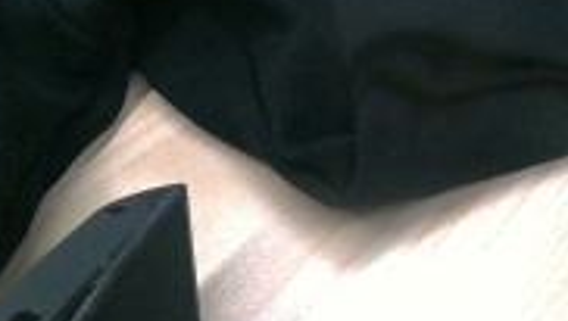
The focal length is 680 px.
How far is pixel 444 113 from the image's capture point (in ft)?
0.321

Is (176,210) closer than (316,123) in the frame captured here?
Yes

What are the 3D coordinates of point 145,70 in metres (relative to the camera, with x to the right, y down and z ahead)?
(-0.025, -0.017, 0.132)

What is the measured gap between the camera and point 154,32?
13.0cm

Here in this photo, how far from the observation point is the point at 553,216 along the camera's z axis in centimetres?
10.8

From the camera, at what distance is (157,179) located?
0.123 m

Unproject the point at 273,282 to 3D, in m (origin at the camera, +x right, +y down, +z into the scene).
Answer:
(-0.001, 0.019, 0.108)

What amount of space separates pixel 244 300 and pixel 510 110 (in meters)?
0.050

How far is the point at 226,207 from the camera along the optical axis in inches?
4.64

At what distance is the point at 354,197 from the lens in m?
0.107

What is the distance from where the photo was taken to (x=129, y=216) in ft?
0.279

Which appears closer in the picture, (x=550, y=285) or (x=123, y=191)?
(x=550, y=285)

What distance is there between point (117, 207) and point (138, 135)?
0.141 feet

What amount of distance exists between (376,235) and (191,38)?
4.9cm

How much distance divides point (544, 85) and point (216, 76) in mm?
57

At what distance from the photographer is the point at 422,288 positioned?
0.104m

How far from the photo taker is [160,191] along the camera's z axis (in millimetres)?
91

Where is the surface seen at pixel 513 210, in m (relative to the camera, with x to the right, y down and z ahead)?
(0.039, 0.008, 0.110)

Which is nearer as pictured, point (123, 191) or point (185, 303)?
point (185, 303)
